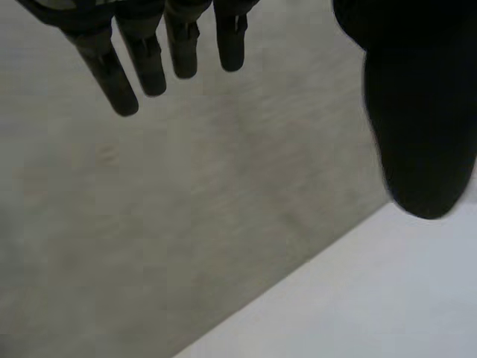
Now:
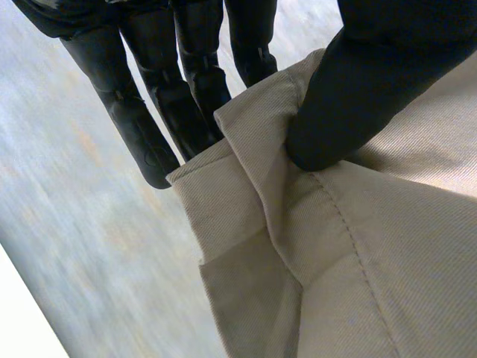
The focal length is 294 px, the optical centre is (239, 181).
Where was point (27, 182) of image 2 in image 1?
out of view
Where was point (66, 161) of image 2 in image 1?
out of view
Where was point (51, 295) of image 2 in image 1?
out of view
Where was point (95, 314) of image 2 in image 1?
out of view
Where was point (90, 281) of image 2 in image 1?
out of view
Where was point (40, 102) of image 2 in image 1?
out of view
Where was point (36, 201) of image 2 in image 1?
out of view
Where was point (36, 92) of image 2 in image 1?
out of view
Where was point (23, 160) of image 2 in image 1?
out of view
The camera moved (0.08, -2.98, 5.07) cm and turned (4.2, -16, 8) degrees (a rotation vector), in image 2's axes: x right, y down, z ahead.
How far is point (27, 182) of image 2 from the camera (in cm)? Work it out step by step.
Match in image 1: out of view, so can't triangulate
Estimated depth ≈ 55.5 cm
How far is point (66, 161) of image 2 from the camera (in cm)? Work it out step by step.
Match in image 1: out of view, so can't triangulate
Estimated depth ≈ 56.3 cm
